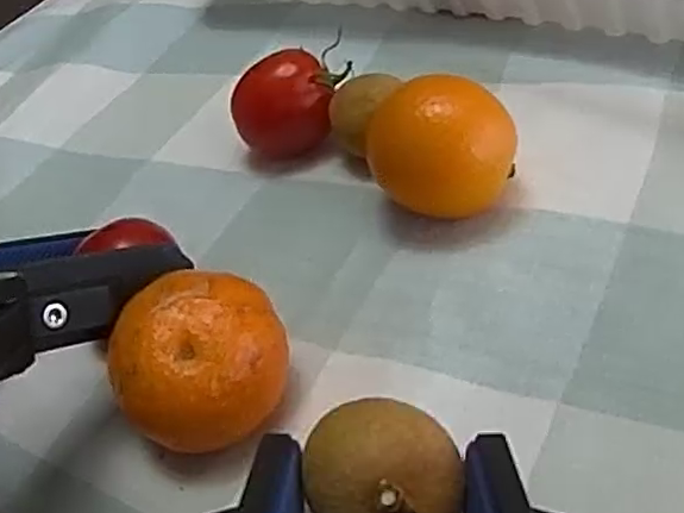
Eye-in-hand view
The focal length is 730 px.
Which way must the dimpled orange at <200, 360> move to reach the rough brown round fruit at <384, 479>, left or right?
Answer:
Right.
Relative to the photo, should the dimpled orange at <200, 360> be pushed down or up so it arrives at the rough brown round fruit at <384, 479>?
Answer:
Down.
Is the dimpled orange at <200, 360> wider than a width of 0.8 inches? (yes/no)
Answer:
Yes.
